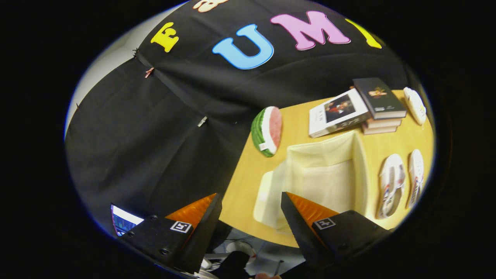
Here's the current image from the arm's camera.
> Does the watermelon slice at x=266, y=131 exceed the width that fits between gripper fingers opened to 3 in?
Yep.
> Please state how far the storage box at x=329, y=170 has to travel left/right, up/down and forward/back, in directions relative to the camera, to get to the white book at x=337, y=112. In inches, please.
Right: 2.9 in, up: 9.7 in and forward: 1.5 in.
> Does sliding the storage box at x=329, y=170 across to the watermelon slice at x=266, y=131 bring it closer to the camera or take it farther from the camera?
Farther.
